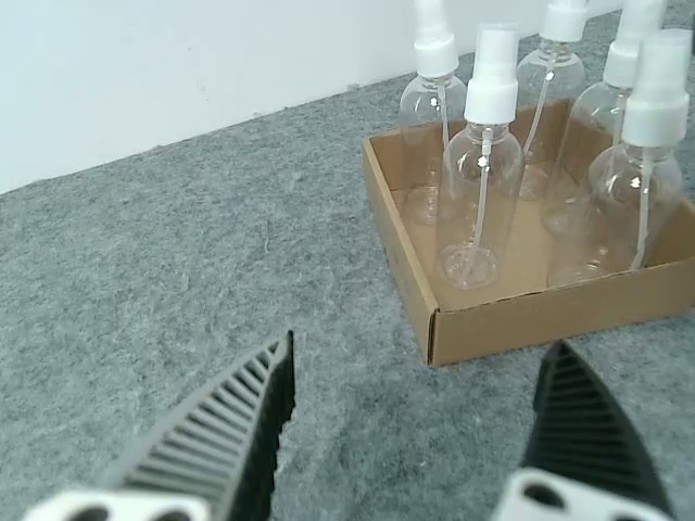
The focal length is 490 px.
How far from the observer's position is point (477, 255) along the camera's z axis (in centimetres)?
28.3

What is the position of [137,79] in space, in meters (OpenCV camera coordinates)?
(-0.175, -0.154, 0.412)

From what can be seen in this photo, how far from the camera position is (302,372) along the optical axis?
27.0 centimetres

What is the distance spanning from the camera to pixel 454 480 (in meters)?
0.225

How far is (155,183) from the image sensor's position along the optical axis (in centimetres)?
41.2

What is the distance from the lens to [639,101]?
19.5cm

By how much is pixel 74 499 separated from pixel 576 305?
23.3 cm

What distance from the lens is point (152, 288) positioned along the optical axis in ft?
1.075

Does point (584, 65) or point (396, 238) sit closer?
point (396, 238)

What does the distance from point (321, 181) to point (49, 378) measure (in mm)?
227

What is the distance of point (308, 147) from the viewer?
425mm

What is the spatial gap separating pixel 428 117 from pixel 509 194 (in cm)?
7.4

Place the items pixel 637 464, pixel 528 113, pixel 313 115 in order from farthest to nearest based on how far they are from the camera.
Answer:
pixel 313 115 > pixel 528 113 > pixel 637 464

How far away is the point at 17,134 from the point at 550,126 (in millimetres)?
414

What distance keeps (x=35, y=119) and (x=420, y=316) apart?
1.185 ft

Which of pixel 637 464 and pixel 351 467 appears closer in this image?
pixel 637 464

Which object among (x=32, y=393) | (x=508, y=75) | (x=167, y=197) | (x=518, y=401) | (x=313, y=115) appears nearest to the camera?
(x=508, y=75)

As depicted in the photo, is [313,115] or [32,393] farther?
[313,115]

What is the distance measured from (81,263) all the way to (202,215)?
0.297ft

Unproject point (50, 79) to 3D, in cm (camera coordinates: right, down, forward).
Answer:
(-23.4, -14.5, 38.8)

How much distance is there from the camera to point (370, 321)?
0.288 meters

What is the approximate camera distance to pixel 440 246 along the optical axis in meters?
0.294

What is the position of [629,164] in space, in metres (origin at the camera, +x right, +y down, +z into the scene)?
(0.123, -0.043, 0.215)
